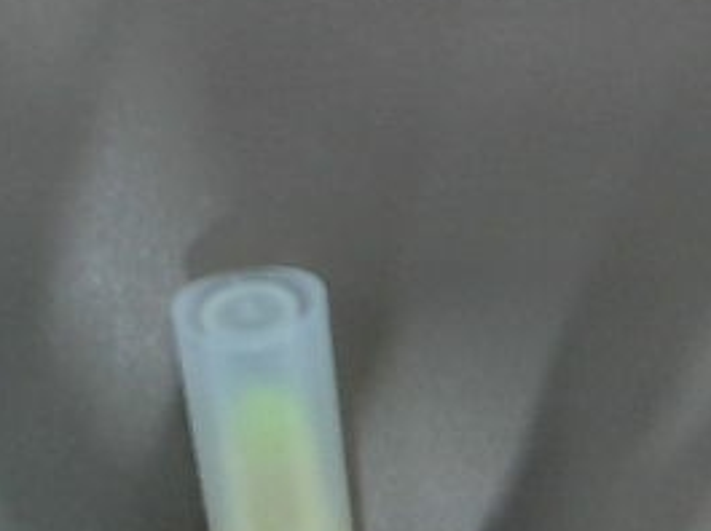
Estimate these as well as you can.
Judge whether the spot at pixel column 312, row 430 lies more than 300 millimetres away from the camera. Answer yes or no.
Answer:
No.
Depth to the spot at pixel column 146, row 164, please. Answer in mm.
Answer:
In this image, the depth of the spot at pixel column 146, row 164 is roughly 125 millimetres.
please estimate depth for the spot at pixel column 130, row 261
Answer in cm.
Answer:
The spot at pixel column 130, row 261 sits 13.1 centimetres from the camera.
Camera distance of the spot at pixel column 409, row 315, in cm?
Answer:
Relative to the camera, the spot at pixel column 409, row 315 sits at a depth of 13.7 centimetres.
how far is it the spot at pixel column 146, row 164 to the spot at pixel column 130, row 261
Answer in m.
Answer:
As the crow flies, the spot at pixel column 146, row 164 to the spot at pixel column 130, row 261 is 0.011 metres.
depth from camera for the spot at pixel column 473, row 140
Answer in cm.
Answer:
In this image, the depth of the spot at pixel column 473, row 140 is roughly 12.7 centimetres.
